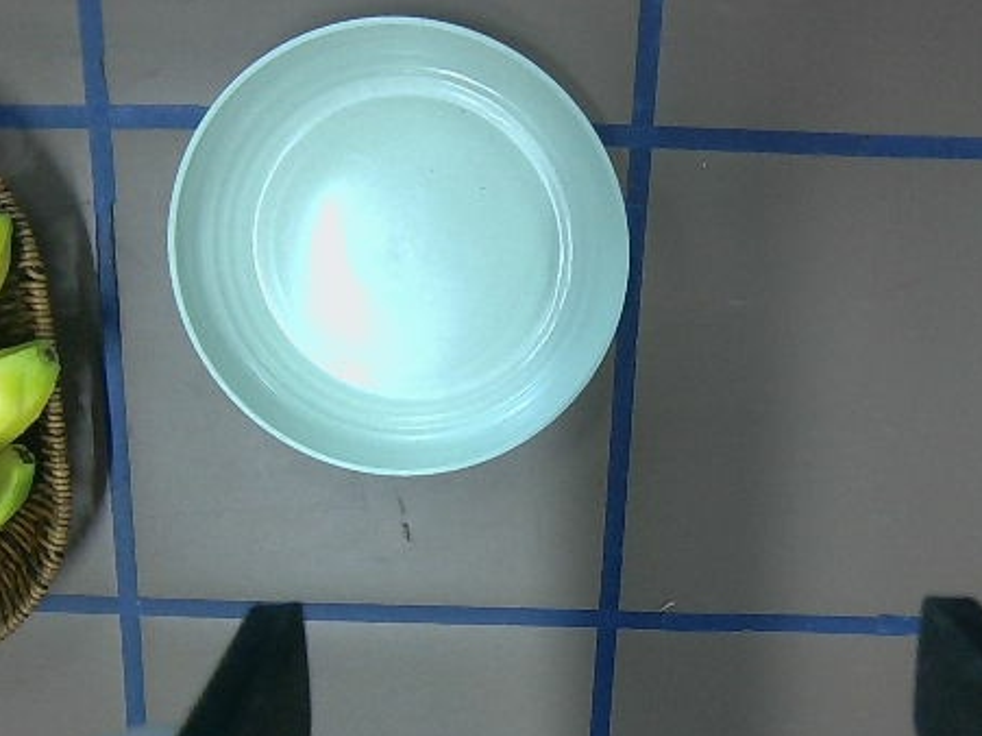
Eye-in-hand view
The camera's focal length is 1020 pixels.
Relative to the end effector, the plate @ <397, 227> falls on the left.
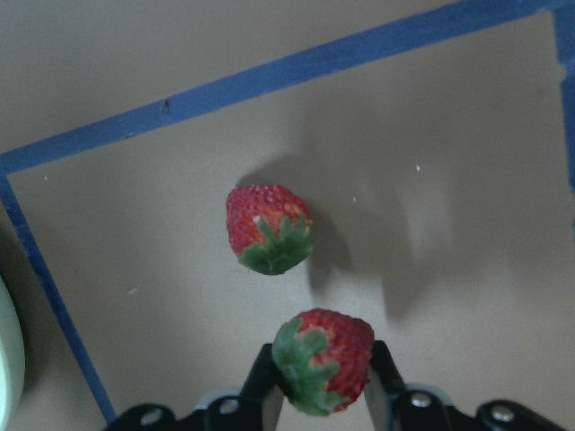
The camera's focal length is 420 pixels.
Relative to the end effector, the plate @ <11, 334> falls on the left.
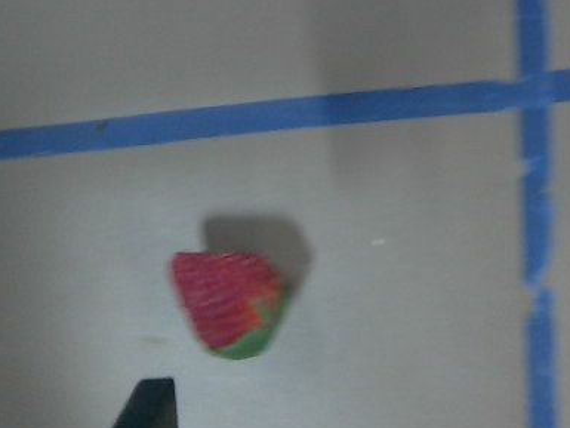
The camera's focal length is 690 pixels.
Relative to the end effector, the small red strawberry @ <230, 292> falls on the left.
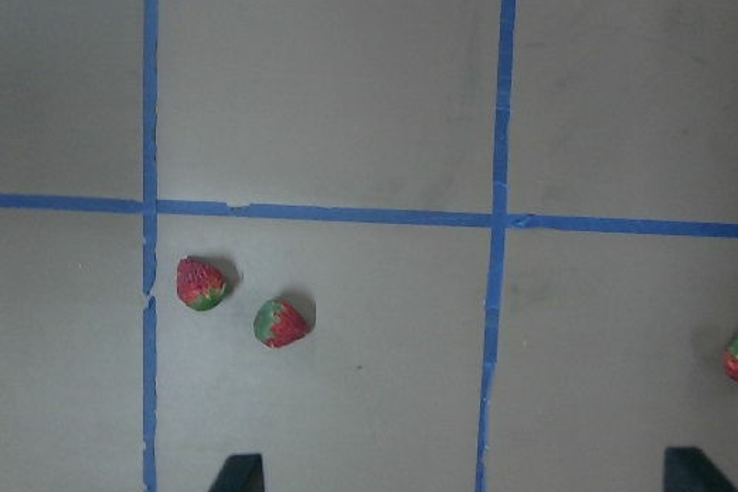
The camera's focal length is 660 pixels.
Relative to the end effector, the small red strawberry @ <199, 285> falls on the left.
